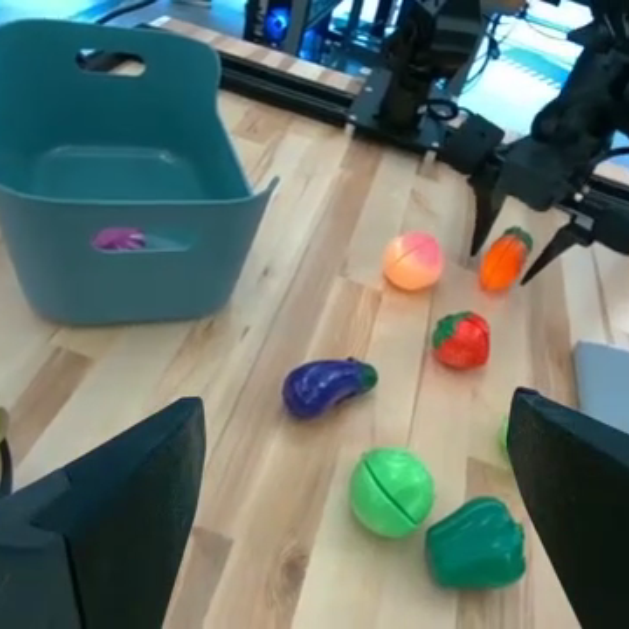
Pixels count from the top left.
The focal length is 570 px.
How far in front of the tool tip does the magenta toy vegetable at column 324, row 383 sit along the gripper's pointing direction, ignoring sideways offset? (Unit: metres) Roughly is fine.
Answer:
0.25 metres forward.
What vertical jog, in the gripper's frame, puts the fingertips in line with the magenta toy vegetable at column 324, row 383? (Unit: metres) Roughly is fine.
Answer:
0.11 metres down.
